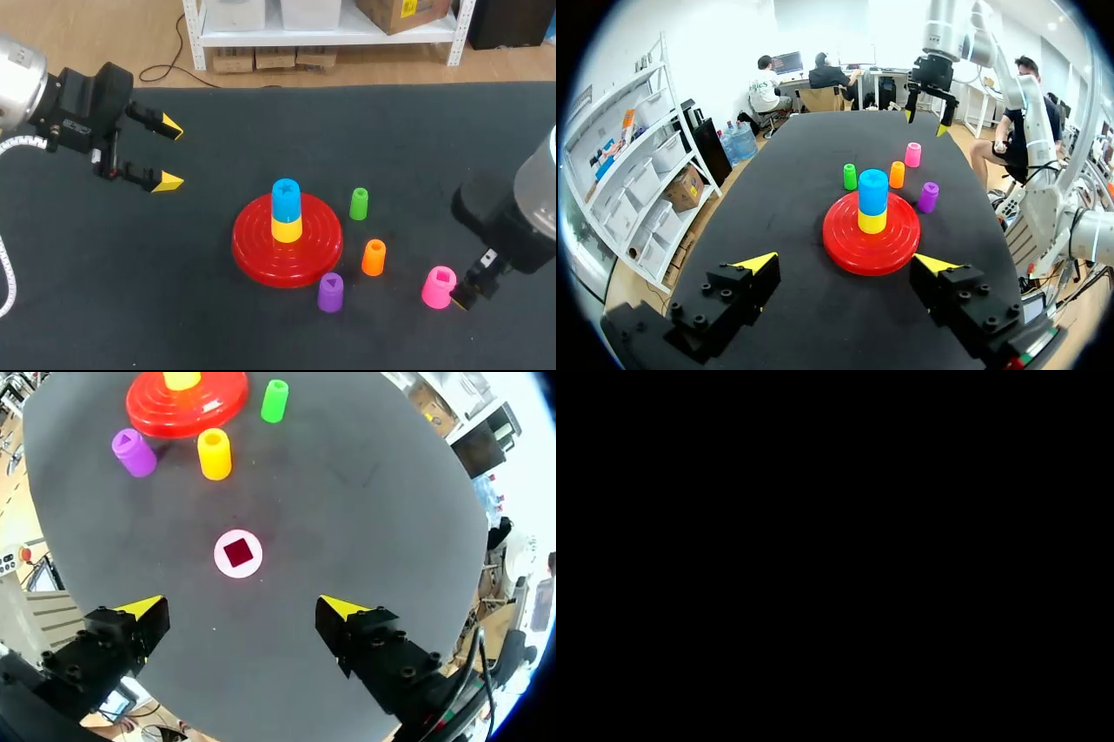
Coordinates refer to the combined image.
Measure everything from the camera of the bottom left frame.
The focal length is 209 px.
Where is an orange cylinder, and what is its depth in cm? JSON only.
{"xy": [214, 453], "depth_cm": 16.9}
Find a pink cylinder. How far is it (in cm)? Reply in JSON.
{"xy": [240, 553], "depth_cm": 14.6}
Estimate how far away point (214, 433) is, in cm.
16.8
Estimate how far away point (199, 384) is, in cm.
21.5
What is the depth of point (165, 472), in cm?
21.4
